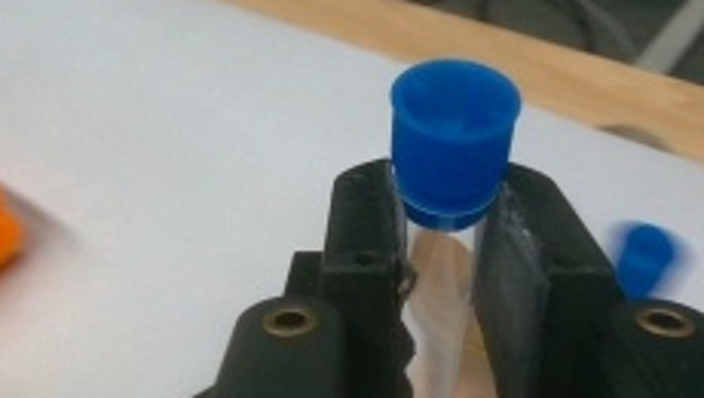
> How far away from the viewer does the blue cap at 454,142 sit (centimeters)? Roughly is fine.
7
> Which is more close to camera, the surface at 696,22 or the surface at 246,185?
surface at 246,185
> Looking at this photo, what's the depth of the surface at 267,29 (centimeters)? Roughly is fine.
49
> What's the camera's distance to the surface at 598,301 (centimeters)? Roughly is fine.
7
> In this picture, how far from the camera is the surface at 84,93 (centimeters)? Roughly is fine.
45
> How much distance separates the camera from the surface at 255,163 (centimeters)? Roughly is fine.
38
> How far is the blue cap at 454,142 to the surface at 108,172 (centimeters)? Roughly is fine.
35
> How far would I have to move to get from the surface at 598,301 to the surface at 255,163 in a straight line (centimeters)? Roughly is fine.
32
